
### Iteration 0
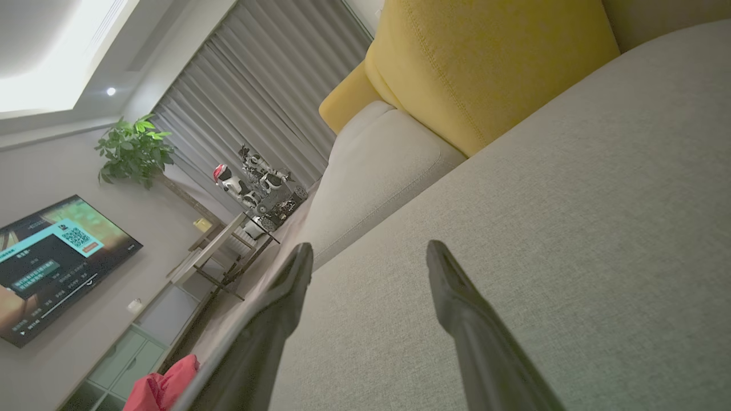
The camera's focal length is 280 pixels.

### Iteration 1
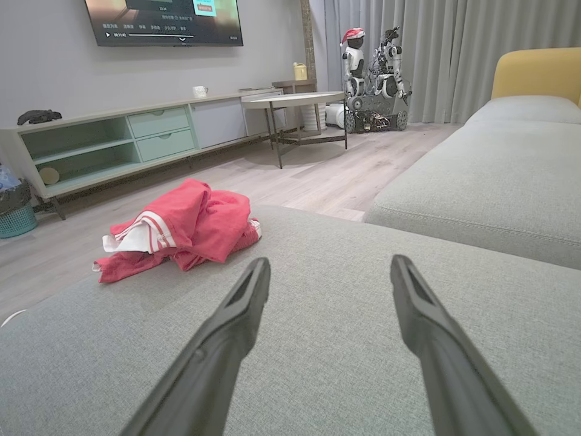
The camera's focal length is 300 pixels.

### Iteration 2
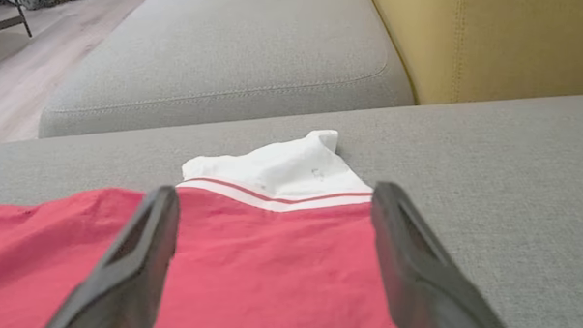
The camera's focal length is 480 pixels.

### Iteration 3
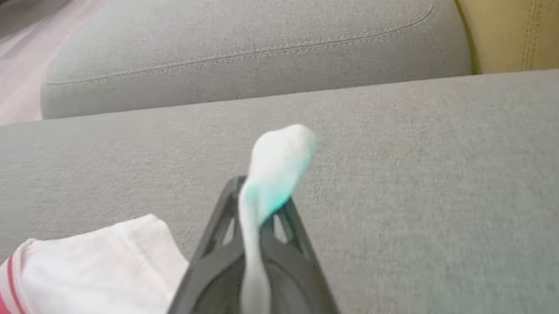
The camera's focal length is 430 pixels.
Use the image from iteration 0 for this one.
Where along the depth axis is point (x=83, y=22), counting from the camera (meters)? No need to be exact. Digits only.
2.2
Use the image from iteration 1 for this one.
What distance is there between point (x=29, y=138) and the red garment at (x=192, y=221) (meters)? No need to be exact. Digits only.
2.0
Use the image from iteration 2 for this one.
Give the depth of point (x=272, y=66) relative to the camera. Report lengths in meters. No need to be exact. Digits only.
0.7
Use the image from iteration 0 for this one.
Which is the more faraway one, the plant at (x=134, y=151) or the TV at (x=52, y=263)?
plant
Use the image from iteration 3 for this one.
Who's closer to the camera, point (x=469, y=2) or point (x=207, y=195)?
point (x=207, y=195)
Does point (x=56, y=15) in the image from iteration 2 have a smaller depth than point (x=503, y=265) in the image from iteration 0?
No
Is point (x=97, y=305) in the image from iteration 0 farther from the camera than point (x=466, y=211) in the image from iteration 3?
Yes
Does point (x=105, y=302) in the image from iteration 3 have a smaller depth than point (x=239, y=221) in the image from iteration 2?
Yes
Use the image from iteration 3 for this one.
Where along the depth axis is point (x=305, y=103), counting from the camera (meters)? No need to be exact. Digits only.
0.3
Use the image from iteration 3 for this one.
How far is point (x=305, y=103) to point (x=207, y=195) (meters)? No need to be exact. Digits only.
0.1
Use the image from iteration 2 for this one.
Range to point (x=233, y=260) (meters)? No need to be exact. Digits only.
0.3
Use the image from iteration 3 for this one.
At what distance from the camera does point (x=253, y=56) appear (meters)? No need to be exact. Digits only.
0.5
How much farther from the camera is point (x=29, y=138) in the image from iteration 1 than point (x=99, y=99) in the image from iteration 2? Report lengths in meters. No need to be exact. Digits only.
1.1
